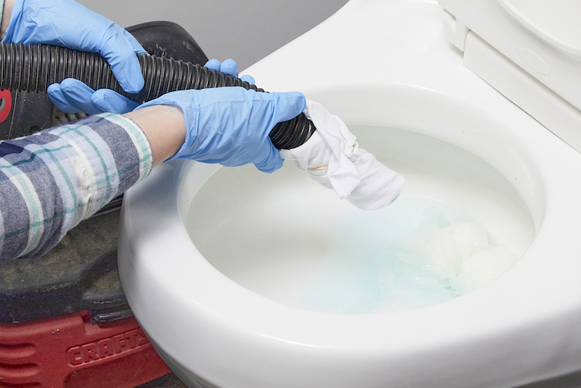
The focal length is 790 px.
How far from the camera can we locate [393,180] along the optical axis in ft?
2.60

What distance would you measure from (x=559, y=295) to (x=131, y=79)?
406mm

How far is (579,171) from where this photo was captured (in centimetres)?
73

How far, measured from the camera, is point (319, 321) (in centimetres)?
60

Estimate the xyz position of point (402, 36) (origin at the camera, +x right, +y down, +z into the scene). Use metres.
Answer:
(0.13, -0.18, 0.90)

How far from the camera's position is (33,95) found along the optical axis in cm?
87

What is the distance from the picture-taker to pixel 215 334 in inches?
24.1

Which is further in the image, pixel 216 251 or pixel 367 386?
pixel 216 251

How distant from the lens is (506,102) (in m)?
0.82

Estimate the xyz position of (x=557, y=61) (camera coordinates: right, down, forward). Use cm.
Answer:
(25, -13, 74)

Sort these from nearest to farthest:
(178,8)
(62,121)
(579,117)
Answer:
(579,117)
(62,121)
(178,8)

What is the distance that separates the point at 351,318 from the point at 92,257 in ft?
1.43

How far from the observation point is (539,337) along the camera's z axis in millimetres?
621

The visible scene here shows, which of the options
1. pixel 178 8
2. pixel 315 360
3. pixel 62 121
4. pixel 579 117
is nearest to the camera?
pixel 315 360

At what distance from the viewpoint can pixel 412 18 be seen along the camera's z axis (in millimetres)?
917

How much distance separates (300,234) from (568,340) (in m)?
0.35

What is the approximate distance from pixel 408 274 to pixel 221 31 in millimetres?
588

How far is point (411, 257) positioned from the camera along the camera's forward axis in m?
0.87

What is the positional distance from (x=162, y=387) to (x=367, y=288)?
15.3 inches

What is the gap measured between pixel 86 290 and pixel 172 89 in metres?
0.31

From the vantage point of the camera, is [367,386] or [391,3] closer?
[367,386]

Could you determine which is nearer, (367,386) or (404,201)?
(367,386)

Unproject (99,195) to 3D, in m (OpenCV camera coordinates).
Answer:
(-0.15, 0.00, 0.61)
